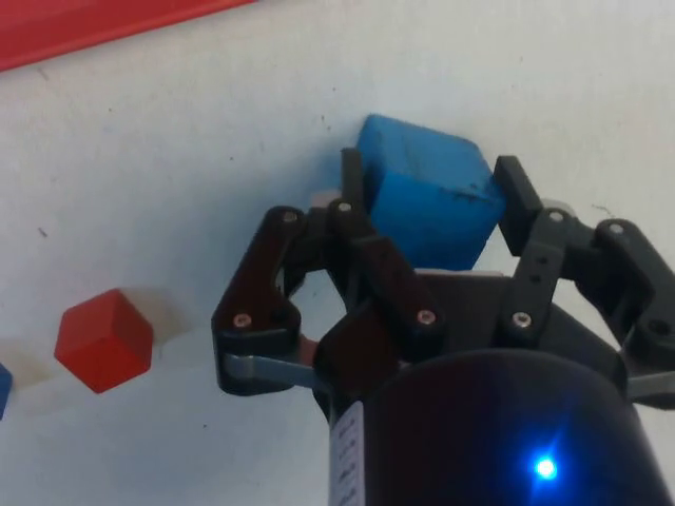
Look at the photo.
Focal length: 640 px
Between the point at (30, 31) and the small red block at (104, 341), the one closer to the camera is the point at (30, 31).
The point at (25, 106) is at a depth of 23.4 centimeters.
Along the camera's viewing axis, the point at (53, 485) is 37.2 centimeters out.
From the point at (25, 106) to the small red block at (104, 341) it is 9.7 centimeters.
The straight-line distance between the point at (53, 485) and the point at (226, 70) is 26.9 centimeters.
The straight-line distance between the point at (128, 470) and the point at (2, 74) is 23.9 centimeters.
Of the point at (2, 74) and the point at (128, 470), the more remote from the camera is the point at (128, 470).
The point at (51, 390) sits 32.5 centimeters from the camera.
